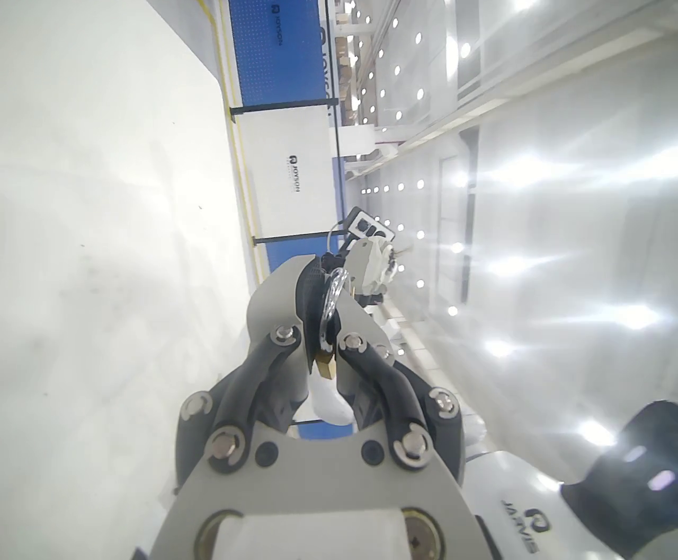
Could you tell me how far apart the point at (x=540, y=70) and the point at (x=336, y=178) really are (meters)? Roughly is fine.
Approximately 3.0 m.
Which of the point at (x=126, y=237) and the point at (x=566, y=244) is at the greater distance from the camera?
The point at (x=566, y=244).
From this vantage point, how far off is the point at (x=540, y=70) (meters)? Roughly is fine.
Approximately 2.9 m.
Which is nearer to us in this shot, the point at (x=169, y=374) or the point at (x=314, y=167)?
The point at (x=169, y=374).
How far from the point at (x=566, y=244) is the point at (x=260, y=152) (meters)? Roughly is fine.
Approximately 4.1 m.
How far does the camera sit from the point at (x=260, y=152) (meters)? Roughly is fine.
Approximately 2.8 m.
Find the distance between the point at (x=336, y=178) and the camera. Report lengths in meters. Roughly is fine.
Approximately 2.9 m.
